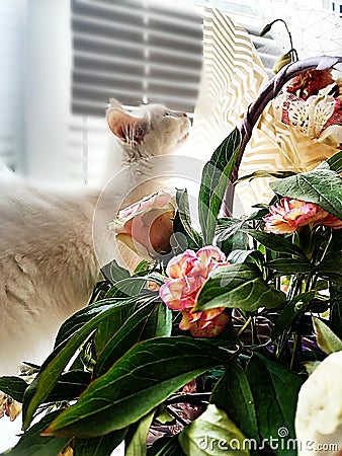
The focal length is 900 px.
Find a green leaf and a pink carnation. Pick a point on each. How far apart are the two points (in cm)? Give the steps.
Green leaf: pixel (137, 385), depth: about 55.4 cm
Pink carnation: pixel (189, 289), depth: about 59.5 cm
Offset in the image plane: about 6.5 cm
Depth offset = 59.5 - 55.4 = 4.1 cm
Straight-line distance = sqrt(offset in the image plane^2 + depth offset^2) = sqrt(6.5^2 + 4.1^2) = 7.7 cm
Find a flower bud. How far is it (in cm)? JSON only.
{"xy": [147, 225], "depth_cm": 67.9}
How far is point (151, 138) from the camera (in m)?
0.894
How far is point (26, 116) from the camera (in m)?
0.881
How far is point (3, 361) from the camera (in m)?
0.762
